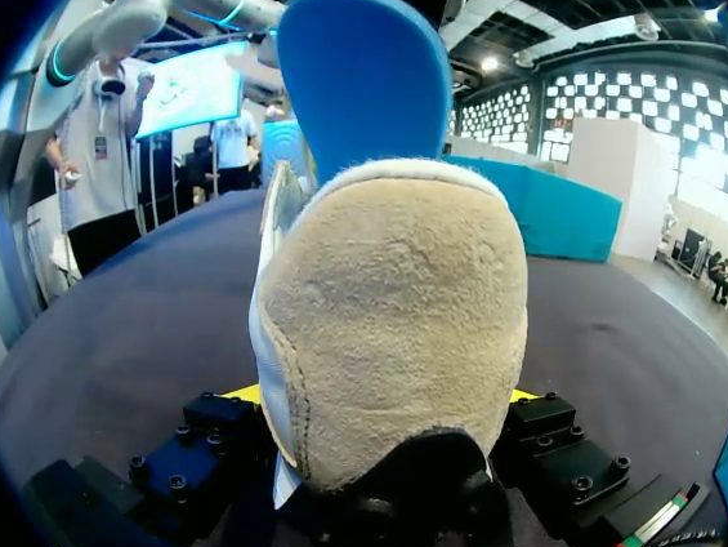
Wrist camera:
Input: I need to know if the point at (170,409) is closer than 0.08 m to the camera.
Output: No.
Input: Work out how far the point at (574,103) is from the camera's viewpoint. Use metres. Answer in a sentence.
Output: I'd estimate 3.82 m.
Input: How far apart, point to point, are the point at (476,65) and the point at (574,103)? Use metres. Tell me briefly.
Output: Estimated: 2.81 m.
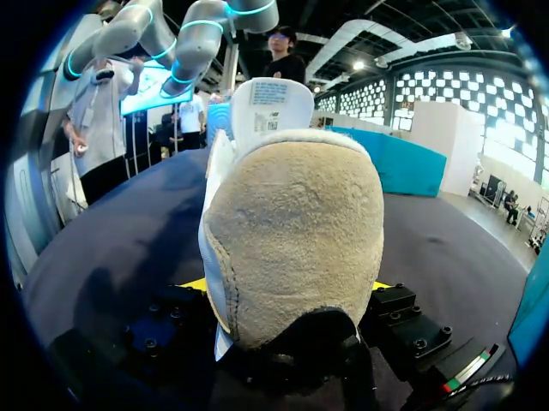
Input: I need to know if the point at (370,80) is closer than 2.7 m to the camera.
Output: No.
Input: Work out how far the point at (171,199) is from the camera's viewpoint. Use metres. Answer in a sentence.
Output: I'd estimate 0.27 m.
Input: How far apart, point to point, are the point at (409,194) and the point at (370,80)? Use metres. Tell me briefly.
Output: Estimated: 8.07 m.
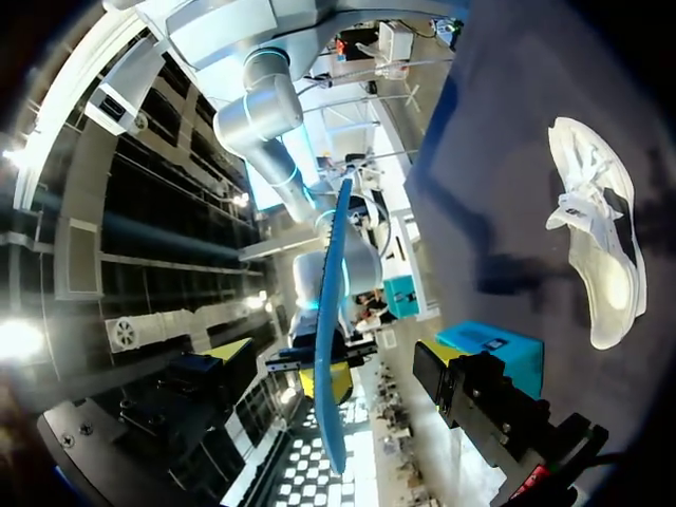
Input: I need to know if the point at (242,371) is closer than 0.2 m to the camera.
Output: Yes.
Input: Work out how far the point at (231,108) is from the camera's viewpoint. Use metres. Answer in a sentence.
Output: I'd estimate 0.34 m.
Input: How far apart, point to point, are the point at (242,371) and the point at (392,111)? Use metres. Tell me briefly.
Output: Estimated: 3.30 m.
